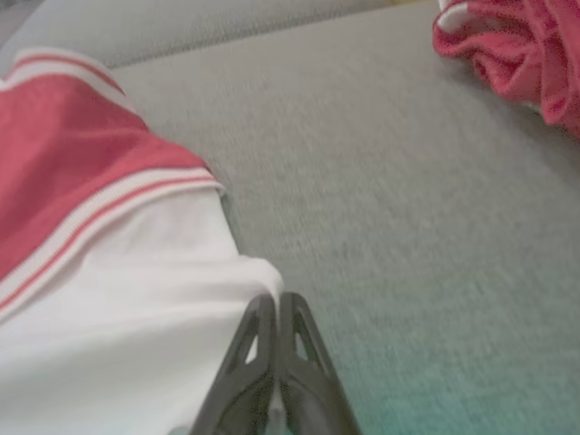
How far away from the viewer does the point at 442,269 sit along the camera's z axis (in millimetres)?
134

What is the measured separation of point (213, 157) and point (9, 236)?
8.7 cm

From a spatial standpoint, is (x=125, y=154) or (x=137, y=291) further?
(x=125, y=154)

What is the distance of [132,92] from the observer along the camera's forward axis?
0.27m

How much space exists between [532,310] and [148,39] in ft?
1.68

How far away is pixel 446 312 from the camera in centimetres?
12.2

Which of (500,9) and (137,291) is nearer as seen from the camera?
(137,291)

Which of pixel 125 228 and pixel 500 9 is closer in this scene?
pixel 125 228

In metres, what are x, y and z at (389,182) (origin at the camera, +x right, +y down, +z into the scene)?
(0.038, -0.013, 0.167)

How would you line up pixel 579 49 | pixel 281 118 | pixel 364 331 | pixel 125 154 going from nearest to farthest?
pixel 364 331 → pixel 579 49 → pixel 125 154 → pixel 281 118

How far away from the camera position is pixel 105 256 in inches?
5.55

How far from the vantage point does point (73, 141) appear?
0.17 meters

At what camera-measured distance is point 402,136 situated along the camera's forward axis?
0.622 ft

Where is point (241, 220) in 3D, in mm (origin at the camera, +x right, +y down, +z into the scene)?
(-18, 1, 159)

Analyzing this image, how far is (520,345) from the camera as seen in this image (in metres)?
0.11

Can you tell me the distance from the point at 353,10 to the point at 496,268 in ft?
1.56

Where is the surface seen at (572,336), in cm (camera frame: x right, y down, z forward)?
(7.6, 3.2, 11.4)

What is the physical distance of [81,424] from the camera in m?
0.10

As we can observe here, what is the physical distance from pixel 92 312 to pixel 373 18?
302 millimetres

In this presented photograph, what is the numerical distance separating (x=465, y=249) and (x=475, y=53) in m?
0.11

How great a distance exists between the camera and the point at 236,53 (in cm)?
30.9

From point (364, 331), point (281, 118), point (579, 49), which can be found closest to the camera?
point (364, 331)

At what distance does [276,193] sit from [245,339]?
0.294 feet
